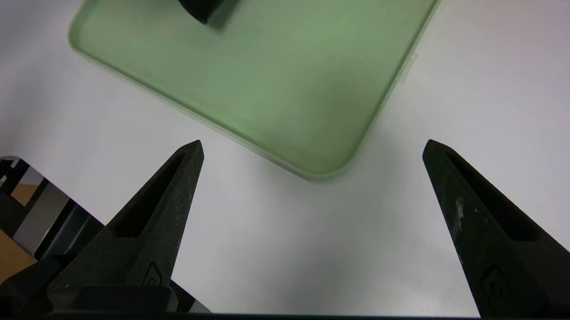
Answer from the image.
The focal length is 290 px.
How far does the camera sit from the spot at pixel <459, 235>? 9 cm
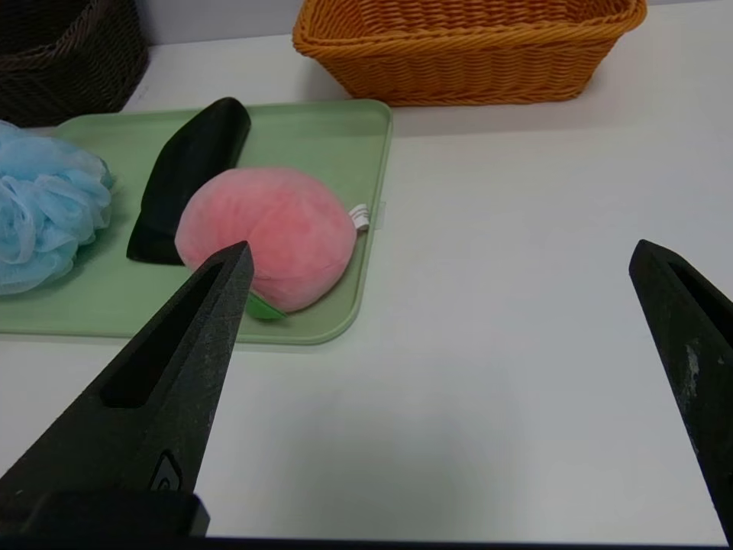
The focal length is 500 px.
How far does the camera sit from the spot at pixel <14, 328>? 40 cm
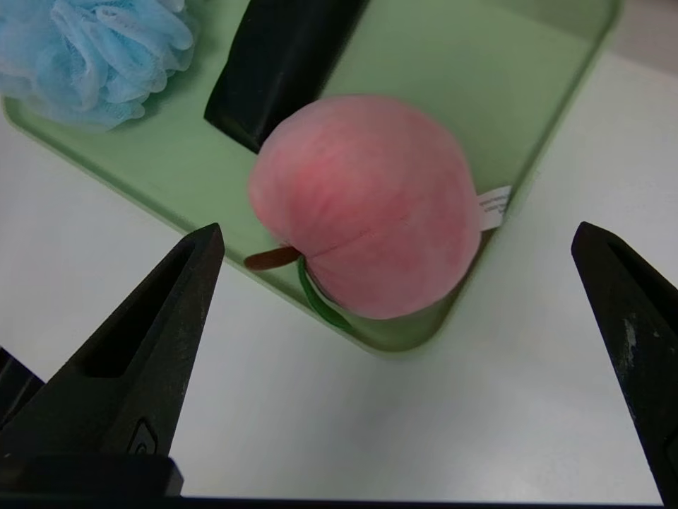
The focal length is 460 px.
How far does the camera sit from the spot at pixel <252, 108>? 28 cm
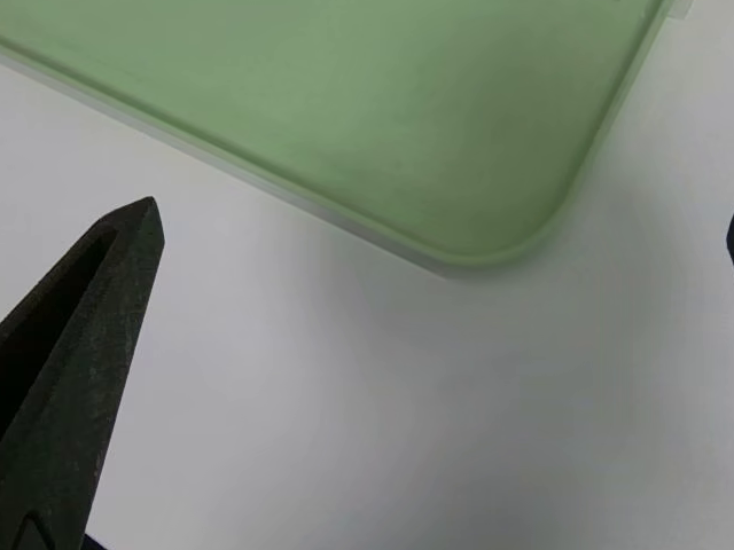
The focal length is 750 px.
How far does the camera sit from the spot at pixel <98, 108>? 30 cm
